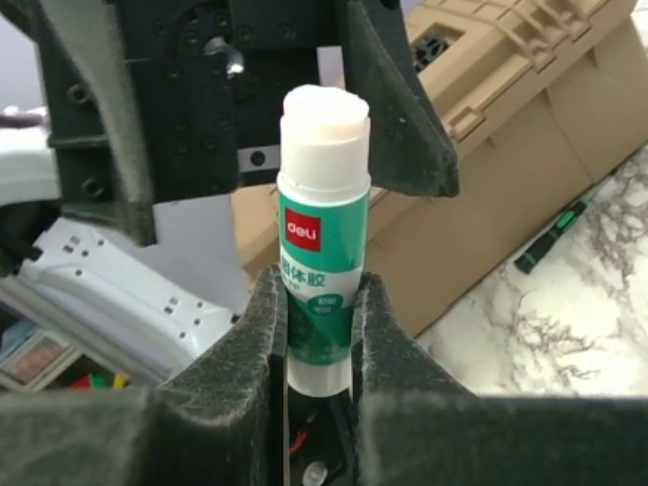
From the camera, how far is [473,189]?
1.788 feet

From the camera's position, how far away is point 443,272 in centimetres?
59.1

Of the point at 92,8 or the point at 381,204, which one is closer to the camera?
the point at 92,8

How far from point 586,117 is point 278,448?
54.5 cm

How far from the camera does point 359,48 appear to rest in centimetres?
19.0

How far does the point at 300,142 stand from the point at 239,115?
0.118 m

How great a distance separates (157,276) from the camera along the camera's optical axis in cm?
57.4

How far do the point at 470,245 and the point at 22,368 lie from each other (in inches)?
95.86

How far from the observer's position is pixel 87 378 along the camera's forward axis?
2572mm

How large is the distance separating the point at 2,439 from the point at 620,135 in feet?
2.048

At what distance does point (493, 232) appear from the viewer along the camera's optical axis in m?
0.582

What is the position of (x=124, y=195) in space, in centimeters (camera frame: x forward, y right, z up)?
(14.1, -4.8, 1.2)

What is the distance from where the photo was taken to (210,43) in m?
0.212

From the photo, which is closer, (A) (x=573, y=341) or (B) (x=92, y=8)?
(B) (x=92, y=8)

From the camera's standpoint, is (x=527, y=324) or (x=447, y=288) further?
(x=447, y=288)

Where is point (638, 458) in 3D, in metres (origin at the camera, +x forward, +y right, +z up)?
(0.031, 0.017, -0.012)

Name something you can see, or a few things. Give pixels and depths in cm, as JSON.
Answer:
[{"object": "green-handled screwdriver", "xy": [560, 232], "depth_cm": 58.0}]

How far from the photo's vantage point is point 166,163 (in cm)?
20.5
